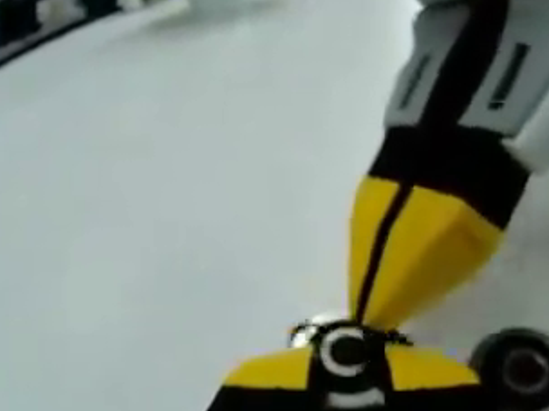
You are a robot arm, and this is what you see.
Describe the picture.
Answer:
A blurry close-up shows a yellow, black and grey object over a plain pale surface, with a round dark part at the lower right and dark shapes in the top left corner.
the spot at x=448, y=63 vs the spot at x=524, y=246, which is further away
Answer:
the spot at x=524, y=246
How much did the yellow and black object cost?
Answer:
I can't tell its price from the photo.
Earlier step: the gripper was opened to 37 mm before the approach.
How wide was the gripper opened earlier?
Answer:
37 mm
Am I right that the point located at x=345, y=348 is closer to the camera than the spot at x=168, y=287, or not?
Answer:
yes
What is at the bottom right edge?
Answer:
It is a dark, round object with a ringed center, partly cut off by the edge of the photo.
I'm trying to figure out if the spot at x=358, y=244 or the spot at x=533, y=265 is closer to the camera. Which?
Answer:
the spot at x=358, y=244
